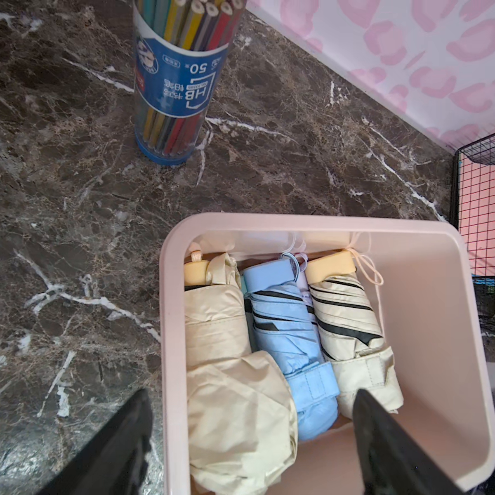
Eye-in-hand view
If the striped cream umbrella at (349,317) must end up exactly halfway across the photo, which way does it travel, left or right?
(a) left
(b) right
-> (a)
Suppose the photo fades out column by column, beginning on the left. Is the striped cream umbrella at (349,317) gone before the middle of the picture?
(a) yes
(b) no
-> (b)
